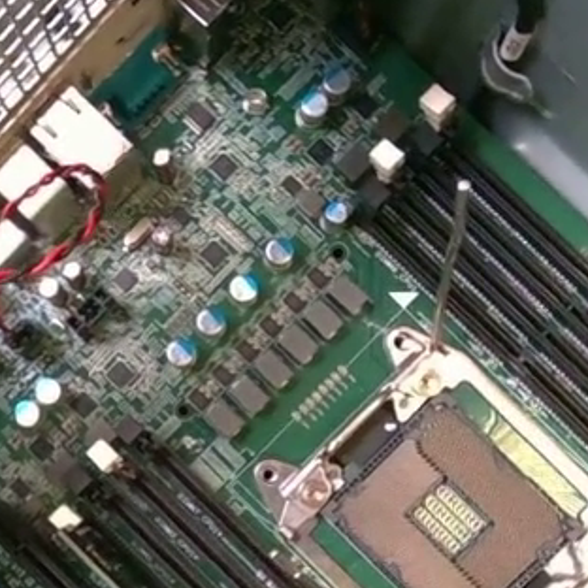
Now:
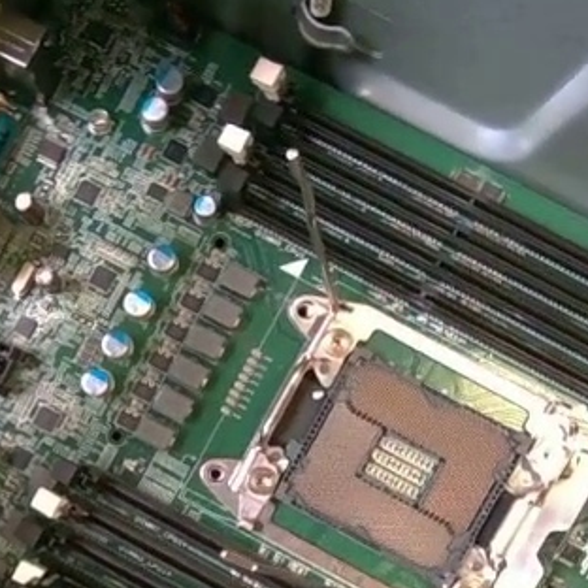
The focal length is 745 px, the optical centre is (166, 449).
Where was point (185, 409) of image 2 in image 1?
[259, 404]
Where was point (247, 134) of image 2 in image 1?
[401, 155]
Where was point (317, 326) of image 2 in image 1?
[409, 361]
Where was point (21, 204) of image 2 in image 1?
[159, 159]
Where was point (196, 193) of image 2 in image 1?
[329, 198]
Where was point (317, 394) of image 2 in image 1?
[390, 426]
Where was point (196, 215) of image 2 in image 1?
[324, 219]
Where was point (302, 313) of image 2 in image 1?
[397, 344]
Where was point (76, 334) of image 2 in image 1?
[173, 301]
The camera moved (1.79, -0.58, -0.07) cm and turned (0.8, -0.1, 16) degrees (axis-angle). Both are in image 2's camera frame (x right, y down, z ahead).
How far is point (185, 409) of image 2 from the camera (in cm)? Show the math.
Same point in image 1: (259, 404)
Lens distortion: small
With the camera's turn undone = (259, 404) rotated by (-0.8, 0.1, -16) degrees = (246, 390)
Parallax in x = 246 - 185 = 61 px
Pixels from centre = 246 - 166 = 80 px
Depth = (focal length * move right - pixels from centre * move ahead) / parallax = (745 * 1.79 - 80 * (-0.07)) / 61 = (1333.55 - (-5.6)) / 61 = 1339.15 / 61 = 22.0 cm
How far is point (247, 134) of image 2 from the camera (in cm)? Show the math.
Same point in image 1: (401, 155)
Lens distortion: small
With the camera's turn undone = (401, 155) rotated by (-0.8, 0.1, -16) degrees = (313, 114)
Parallax in x = 313 - 247 = 66 px
Pixels from centre = 313 - 166 = 147 px
Depth = (focal length * move right - pixels from centre * move ahead) / parallax = (745 * 1.79 - 147 * (-0.07)) / 66 = (1333.55 - (-10.29)) / 66 = 1343.84 / 66 = 20.4 cm
